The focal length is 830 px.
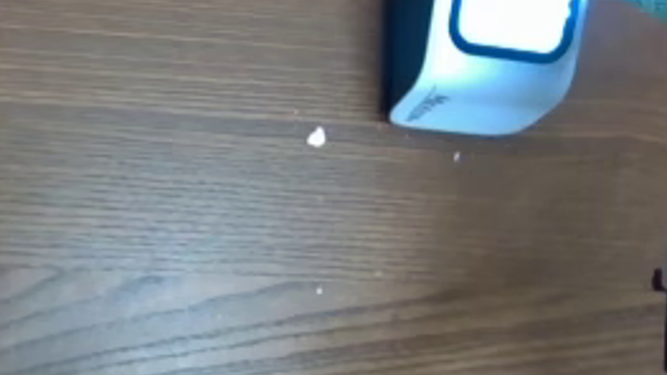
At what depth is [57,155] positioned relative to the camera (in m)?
0.43

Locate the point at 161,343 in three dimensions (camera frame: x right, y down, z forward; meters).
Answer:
(-0.094, 0.084, 0.434)

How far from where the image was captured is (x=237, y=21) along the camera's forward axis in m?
0.49

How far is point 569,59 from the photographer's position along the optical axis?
489 mm

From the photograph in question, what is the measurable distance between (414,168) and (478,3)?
0.331 feet

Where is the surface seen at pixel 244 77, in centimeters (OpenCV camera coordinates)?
(-5.3, -6.3, 48.7)

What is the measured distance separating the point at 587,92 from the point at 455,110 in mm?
125

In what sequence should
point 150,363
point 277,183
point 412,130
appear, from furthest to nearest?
1. point 412,130
2. point 277,183
3. point 150,363

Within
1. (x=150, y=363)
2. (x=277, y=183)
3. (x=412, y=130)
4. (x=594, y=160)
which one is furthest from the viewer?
(x=594, y=160)

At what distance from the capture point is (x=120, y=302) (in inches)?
16.94

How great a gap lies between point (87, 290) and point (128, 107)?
105mm

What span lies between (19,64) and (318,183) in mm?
182

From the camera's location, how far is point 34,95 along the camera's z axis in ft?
1.44

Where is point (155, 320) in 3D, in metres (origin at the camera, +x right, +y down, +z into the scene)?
(-0.097, 0.072, 0.436)

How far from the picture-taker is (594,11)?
59.0 centimetres

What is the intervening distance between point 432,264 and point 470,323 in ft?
0.14

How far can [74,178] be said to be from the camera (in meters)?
0.44

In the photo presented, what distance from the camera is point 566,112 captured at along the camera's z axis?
1.856 feet

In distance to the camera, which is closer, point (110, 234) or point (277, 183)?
point (110, 234)

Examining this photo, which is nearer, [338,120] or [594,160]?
[338,120]

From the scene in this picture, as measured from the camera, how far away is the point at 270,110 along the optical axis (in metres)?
0.49

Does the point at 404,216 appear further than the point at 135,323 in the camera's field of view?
Yes

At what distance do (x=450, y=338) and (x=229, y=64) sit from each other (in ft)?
0.68
